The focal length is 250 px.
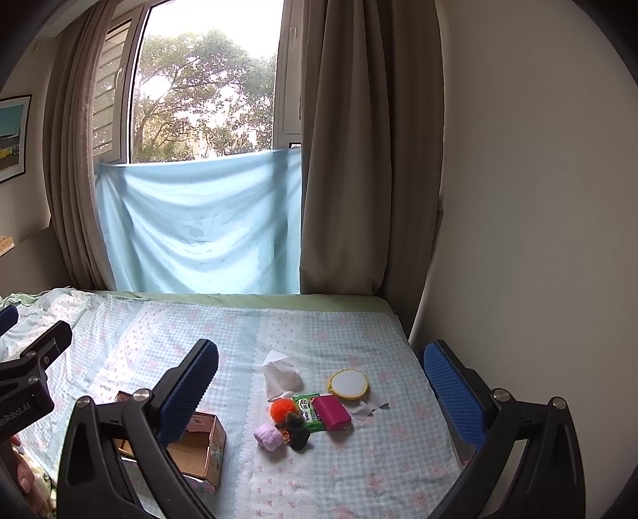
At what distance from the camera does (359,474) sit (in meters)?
0.42

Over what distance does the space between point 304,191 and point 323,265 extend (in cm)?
32.2

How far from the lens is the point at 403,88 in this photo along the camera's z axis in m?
0.71

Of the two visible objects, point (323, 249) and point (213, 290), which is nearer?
point (323, 249)

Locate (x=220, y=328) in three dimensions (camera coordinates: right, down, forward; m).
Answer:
(-0.377, 0.212, 0.865)

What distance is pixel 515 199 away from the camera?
0.48m

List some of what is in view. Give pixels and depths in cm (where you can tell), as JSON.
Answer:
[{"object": "green packet", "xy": [309, 411], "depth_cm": 57.8}, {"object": "black scrunchie", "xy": [297, 431], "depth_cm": 50.0}, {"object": "magenta pouch", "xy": [330, 411], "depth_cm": 54.7}, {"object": "lilac yarn roll", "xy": [269, 437], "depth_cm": 46.6}, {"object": "wall", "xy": [538, 199]}, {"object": "orange pompom", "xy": [282, 409], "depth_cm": 53.5}]

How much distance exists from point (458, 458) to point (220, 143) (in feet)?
4.96

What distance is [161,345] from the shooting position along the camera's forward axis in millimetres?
751

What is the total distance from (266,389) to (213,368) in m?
0.64

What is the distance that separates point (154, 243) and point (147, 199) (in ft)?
0.83

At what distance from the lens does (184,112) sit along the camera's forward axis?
905 mm

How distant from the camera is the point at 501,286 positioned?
22.21 inches

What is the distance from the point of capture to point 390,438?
0.50 m

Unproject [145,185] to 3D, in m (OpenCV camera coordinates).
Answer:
(-0.928, -0.466, 1.003)

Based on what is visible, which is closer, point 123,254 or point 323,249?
point 323,249

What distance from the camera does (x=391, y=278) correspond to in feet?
3.51
